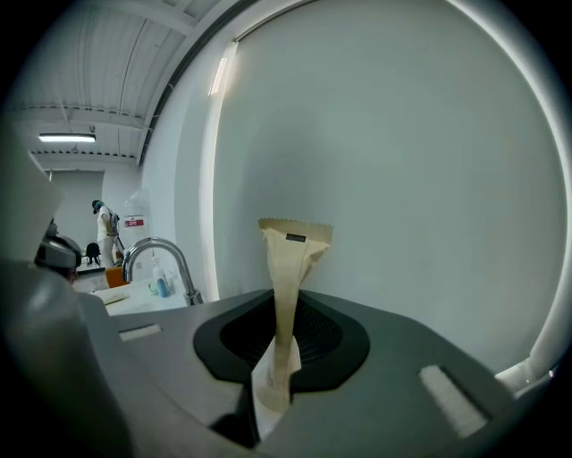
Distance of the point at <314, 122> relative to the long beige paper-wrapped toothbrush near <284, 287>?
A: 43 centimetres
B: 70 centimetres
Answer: A
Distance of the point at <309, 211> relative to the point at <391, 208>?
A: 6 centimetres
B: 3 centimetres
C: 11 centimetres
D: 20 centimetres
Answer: D
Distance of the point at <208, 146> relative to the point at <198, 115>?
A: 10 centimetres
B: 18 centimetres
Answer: B
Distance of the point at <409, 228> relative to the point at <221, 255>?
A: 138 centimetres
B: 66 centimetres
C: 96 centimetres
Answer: B
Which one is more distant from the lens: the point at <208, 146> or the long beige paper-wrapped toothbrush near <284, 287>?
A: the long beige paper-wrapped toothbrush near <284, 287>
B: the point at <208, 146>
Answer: B
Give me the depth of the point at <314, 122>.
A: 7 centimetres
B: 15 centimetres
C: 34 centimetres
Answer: C
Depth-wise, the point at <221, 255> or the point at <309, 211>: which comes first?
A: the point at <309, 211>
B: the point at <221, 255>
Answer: A
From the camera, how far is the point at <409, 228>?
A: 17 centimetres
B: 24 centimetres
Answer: B
